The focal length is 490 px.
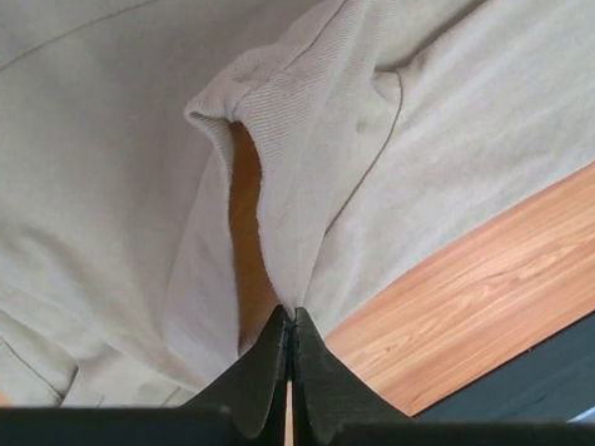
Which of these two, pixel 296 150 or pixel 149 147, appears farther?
pixel 149 147

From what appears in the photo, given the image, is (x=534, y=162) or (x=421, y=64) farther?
(x=534, y=162)

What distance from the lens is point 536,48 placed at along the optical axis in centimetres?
20.9

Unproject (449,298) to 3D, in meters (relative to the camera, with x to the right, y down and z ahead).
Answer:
(0.090, 0.045, 0.288)

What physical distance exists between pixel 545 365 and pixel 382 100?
261mm

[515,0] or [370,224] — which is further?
[370,224]

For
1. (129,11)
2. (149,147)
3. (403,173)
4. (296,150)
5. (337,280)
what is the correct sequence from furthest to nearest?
(337,280), (403,173), (149,147), (129,11), (296,150)

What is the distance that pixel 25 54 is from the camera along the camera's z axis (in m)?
0.160

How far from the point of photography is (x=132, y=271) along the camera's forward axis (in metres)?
0.209

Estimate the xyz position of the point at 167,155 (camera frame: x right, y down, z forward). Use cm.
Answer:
(-5.2, -2.6, 19.5)

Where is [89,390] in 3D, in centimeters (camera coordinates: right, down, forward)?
(-10.5, 8.4, 23.9)

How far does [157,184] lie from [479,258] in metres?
0.181

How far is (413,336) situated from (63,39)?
240 mm

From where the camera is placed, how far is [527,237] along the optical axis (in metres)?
0.277

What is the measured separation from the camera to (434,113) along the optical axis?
0.210 metres

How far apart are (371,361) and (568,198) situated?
147mm

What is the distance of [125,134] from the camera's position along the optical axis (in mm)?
183

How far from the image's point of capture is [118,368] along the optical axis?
0.235 m

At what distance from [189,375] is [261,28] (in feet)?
0.560

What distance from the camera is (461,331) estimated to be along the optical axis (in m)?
0.308

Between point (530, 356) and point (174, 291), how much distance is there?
0.858 feet

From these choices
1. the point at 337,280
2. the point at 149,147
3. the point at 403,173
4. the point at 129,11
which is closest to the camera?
the point at 129,11

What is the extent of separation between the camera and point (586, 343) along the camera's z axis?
0.349 m
